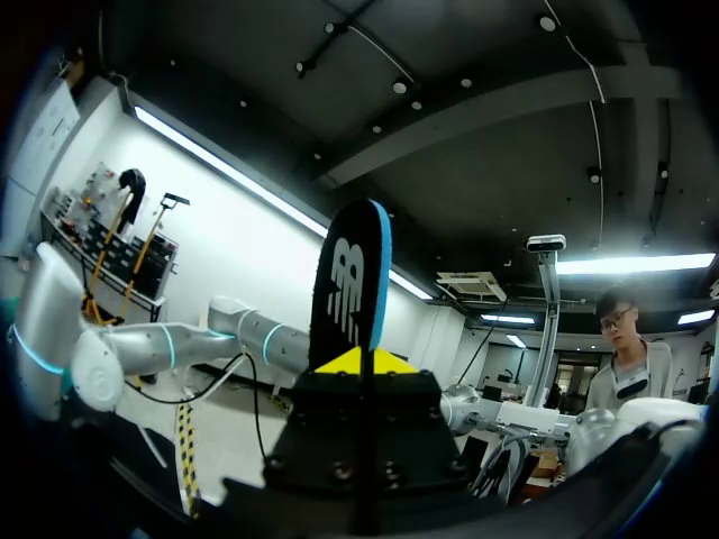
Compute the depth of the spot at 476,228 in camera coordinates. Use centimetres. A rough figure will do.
The depth is 336 cm.
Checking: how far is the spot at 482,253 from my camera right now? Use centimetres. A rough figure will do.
It's 389 cm away.
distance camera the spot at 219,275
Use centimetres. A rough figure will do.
I'd say 265 cm.
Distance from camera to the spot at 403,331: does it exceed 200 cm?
Yes
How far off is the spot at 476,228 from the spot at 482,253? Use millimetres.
My estimate is 738 mm.
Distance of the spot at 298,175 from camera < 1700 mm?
No
